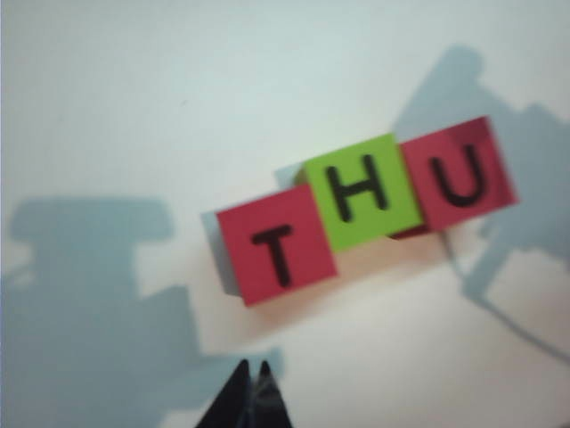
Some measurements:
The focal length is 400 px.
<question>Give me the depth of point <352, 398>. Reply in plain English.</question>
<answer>Around 24.9 cm.</answer>
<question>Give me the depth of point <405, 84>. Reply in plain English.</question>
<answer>Around 26.4 cm.</answer>
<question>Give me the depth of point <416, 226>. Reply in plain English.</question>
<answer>Around 22.0 cm.</answer>
